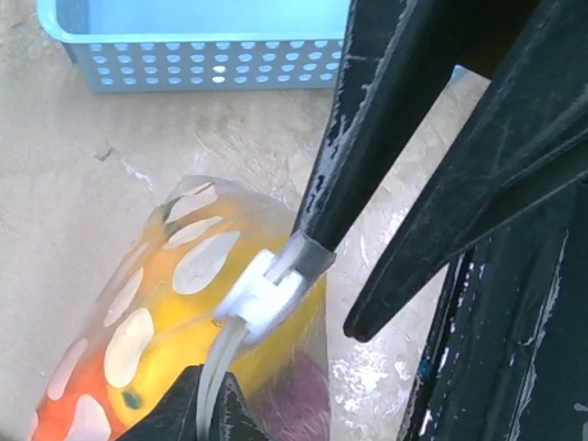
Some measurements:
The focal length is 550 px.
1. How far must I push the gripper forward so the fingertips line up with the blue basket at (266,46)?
Approximately 245mm.
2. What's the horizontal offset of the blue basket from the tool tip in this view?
Just about 24mm right.
